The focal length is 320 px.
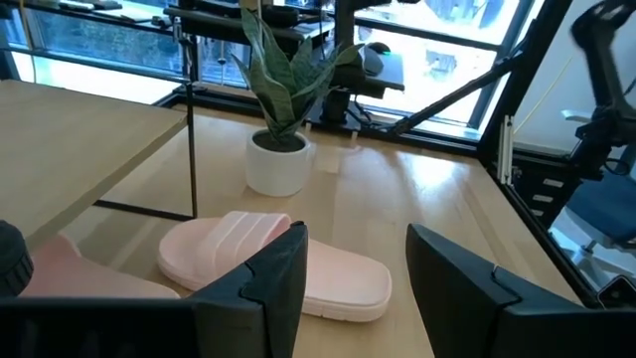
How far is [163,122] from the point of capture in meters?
0.312

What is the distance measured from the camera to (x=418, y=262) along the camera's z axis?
0.091 metres

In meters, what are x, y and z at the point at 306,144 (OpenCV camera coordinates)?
(-0.022, -0.057, 0.487)

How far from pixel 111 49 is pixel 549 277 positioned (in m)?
3.727

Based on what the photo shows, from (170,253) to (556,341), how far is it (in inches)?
14.71

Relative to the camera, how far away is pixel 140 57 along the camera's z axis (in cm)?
306.5

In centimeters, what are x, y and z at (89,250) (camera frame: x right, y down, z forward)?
(-25.4, 7.4, 34.9)

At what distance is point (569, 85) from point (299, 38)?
2.214 metres

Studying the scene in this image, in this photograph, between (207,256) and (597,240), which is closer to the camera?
(207,256)

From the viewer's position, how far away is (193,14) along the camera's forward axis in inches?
39.82

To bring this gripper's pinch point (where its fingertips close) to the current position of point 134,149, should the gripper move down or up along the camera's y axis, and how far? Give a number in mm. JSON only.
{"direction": "up", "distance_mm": 46}

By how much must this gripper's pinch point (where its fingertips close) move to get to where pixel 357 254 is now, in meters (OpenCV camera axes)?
(0.033, 0.066, 0.273)

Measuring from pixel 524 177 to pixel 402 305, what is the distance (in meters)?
0.556

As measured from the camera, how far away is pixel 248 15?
0.437 meters

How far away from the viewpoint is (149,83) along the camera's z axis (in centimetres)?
304.5

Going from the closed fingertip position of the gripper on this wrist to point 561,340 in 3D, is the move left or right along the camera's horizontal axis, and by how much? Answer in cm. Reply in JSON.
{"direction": "right", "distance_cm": 2.4}

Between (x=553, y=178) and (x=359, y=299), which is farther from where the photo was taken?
(x=553, y=178)

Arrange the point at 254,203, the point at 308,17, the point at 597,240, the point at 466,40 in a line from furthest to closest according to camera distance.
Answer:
the point at 466,40 > the point at 597,240 > the point at 308,17 > the point at 254,203

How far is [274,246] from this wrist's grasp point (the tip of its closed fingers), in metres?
0.034

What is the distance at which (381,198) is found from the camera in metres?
0.539

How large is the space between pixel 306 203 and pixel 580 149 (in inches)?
26.00

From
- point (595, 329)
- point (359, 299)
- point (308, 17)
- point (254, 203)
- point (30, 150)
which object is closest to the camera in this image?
point (595, 329)

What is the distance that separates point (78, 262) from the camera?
328 millimetres

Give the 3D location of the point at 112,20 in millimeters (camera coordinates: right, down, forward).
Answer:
(-1151, -896, 1759)

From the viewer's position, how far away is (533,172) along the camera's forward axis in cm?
72.9

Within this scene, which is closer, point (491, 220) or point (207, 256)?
point (207, 256)

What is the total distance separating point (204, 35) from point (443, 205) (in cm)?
92.1
